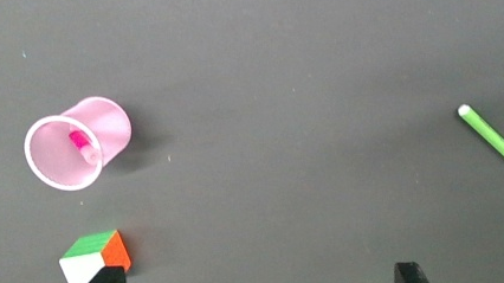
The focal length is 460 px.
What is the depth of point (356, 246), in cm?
64.1
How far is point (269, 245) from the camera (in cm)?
64.8
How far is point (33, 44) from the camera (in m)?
0.579
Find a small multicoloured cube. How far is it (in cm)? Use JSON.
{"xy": [94, 251], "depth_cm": 60.9}
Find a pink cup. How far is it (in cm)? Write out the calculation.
Position in the image: (70, 145)
Edge pixels: (39, 177), (114, 102)
Span in pixels = √((114 - 39)² + (177 - 102)²) = 106 px
Actual span ≈ 12.6 cm
Depth = focal length × actual span / span in pixels = 460 × 12.6 / 106 = 54.7 cm
